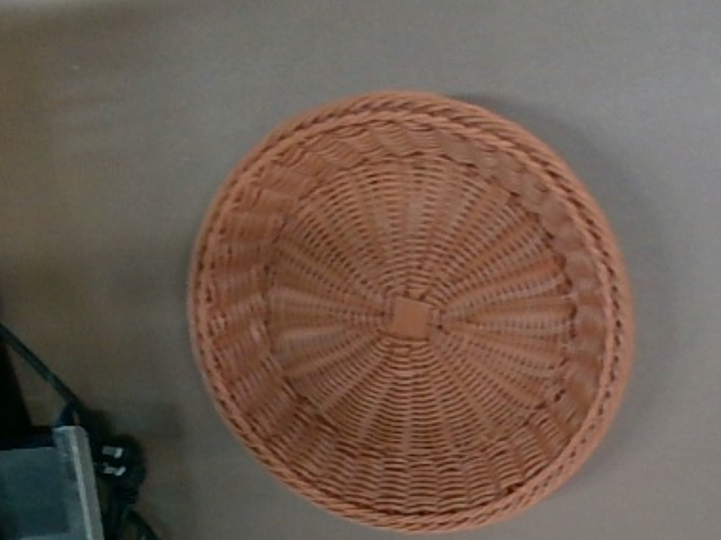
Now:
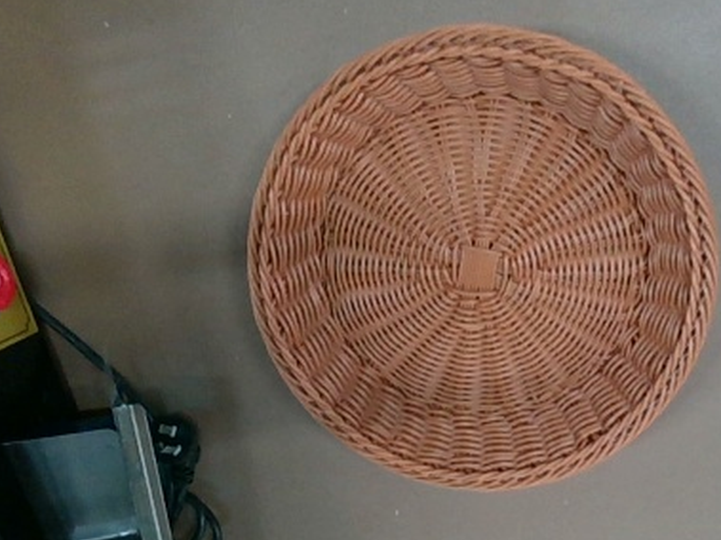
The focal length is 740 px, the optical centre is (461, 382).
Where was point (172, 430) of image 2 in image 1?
[116, 452]
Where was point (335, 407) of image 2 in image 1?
[267, 442]
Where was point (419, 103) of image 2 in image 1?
[359, 159]
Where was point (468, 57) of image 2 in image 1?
[400, 121]
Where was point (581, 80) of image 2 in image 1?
[504, 149]
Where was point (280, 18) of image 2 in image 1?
[236, 71]
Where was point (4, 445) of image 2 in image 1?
out of view
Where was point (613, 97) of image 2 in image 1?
[533, 168]
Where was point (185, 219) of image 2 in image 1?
[140, 252]
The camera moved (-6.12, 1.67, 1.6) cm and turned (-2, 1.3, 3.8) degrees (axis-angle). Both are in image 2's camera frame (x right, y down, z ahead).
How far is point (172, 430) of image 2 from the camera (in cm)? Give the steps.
Match in image 1: (116, 452)
Lens distortion: small
With the camera's turn undone = (116, 452) rotated by (2, -1.3, -3.8) degrees = (101, 450)
Shift in x = 101 - 172 = -71 px
Pixels from centre = 101 - 461 = -360 px
Depth = (focal length · move right - pixels from centre · move ahead) / shift = (740 · (-6.12) - (-360) · 1.6) / (-71) = (-4528.8 - (-576)) / (-71) = -3952.8 / (-71) = 55.7 cm
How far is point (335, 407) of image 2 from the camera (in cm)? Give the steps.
Match in image 1: (267, 442)
Lens distortion: small
With the camera's turn undone = (267, 442) rotated by (2, -1.3, -3.8) degrees = (253, 430)
Shift in x = 253 - 335 = -82 px
Pixels from centre = 253 - 461 = -208 px
Depth = (focal length · move right - pixels from centre · move ahead) / shift = (740 · (-6.12) - (-208) · 1.6) / (-82) = (-4528.8 - (-332.8)) / (-82) = -4196 / (-82) = 51.2 cm
